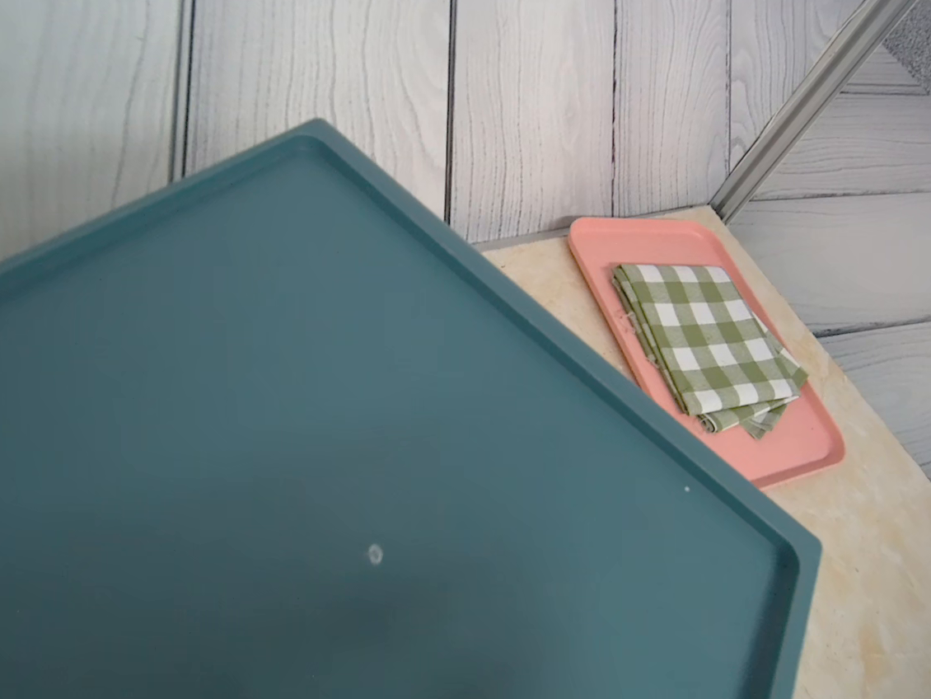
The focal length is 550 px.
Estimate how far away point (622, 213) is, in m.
0.64
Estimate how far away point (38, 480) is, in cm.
12.4
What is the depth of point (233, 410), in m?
0.14
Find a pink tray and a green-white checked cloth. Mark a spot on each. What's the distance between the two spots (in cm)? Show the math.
Pink tray: at (802, 448), depth ≈ 53.7 cm
Green-white checked cloth: at (736, 379), depth ≈ 52.7 cm
Offset across the image ≈ 9.2 cm
Depth offset = 53.7 - 52.7 = 1.0 cm
Total distance = sqrt(offset across the image^2 + depth offset^2) = sqrt(9.2^2 + 1.0^2) = 9.3 cm
